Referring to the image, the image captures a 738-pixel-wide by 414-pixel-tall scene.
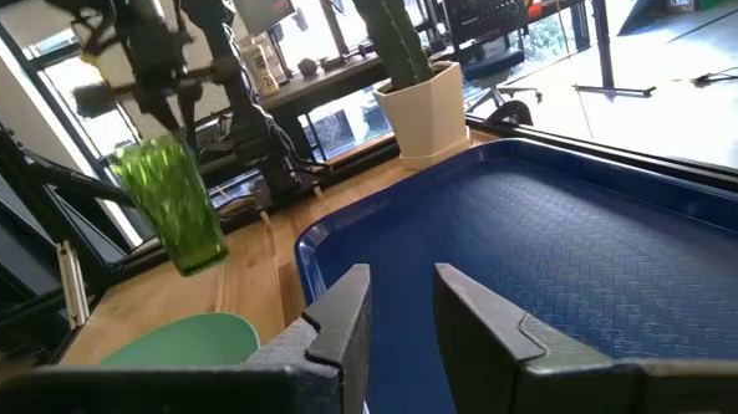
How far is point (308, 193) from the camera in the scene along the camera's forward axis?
0.763 m

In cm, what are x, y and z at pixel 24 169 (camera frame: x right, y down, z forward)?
(-54.4, -5.9, 62.5)

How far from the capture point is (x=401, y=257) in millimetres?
458

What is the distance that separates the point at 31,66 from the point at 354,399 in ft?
13.406

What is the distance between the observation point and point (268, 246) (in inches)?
24.65

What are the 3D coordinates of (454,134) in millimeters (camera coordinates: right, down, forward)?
(139, -117, 657)

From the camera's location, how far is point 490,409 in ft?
0.229

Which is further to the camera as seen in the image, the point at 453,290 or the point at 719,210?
the point at 719,210

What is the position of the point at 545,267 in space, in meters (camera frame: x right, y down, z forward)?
(0.157, 0.054, 0.358)

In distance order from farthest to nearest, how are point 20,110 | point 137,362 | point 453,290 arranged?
1. point 20,110
2. point 137,362
3. point 453,290

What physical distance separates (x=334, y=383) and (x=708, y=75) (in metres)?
3.586

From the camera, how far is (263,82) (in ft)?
4.127

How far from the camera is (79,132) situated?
3.273 meters

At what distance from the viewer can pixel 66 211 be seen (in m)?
0.674

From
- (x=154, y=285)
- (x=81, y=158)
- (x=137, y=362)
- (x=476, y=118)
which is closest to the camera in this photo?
(x=137, y=362)

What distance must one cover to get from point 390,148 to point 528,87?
10.342 ft

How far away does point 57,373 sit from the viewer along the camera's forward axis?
34 millimetres

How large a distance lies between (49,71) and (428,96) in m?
3.708

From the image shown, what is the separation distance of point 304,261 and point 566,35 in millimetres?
3888

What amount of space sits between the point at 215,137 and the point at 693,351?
1.181 meters

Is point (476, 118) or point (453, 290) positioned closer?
point (453, 290)

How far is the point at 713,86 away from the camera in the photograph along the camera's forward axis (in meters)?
2.567

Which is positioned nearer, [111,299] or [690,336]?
[690,336]
